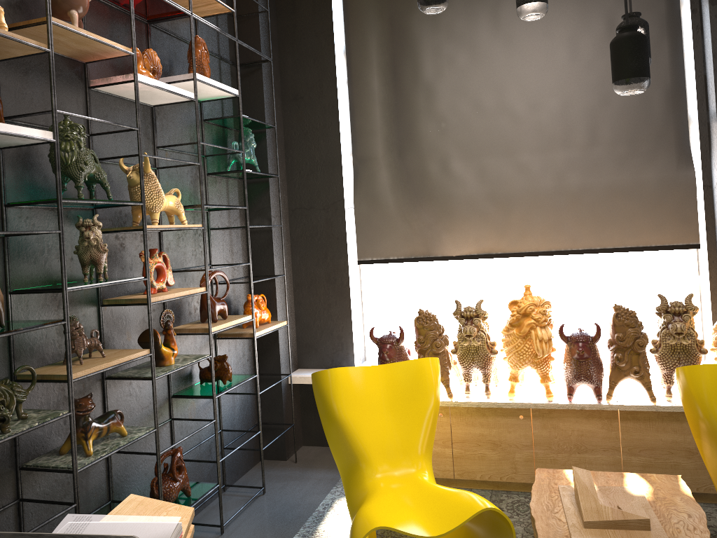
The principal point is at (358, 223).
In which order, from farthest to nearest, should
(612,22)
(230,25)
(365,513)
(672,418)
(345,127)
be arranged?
(345,127)
(230,25)
(612,22)
(672,418)
(365,513)

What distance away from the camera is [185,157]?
361 centimetres

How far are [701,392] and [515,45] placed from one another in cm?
243

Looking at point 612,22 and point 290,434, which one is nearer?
point 612,22

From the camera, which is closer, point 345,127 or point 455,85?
point 455,85

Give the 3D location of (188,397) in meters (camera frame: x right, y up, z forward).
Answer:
(-0.90, -0.92, 3.29)

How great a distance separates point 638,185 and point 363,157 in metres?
1.79

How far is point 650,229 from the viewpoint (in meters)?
3.83

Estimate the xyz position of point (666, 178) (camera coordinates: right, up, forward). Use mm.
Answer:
(1887, 277, 3798)

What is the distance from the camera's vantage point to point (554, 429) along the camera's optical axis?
3.42m

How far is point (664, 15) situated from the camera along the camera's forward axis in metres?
3.80

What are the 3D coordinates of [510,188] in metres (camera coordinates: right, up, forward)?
(1.00, 0.24, 4.07)

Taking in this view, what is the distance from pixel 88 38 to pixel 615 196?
122 inches

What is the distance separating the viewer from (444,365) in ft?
11.8

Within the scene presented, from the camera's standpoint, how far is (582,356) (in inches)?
129

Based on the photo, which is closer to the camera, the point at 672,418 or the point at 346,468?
the point at 346,468

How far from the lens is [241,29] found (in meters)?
4.31

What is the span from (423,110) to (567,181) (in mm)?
1059

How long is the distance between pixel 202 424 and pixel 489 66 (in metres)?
2.88

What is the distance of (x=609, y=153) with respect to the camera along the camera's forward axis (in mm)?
3899

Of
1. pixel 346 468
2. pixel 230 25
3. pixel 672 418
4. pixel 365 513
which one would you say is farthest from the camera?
pixel 230 25

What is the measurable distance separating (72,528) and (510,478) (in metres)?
2.37

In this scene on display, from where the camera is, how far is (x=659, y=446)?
327 cm
